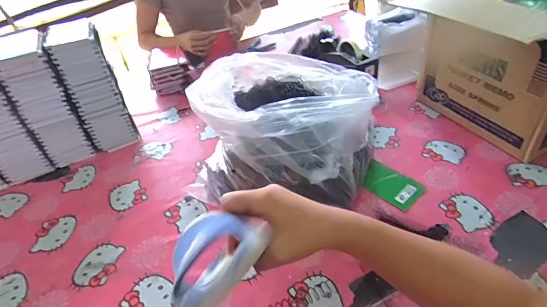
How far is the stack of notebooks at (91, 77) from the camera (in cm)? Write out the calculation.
Endpoints: (64, 23), (116, 149)
Physical size ~ 32.4 cm
Apparent size = sqrt((116 - 64)**2 + (149 - 23)**2) = 136 px
Focal length ~ 350 px
Depth = focal length * physical size / apparent size = 350 * 32.4 / 136 = 83.4 cm
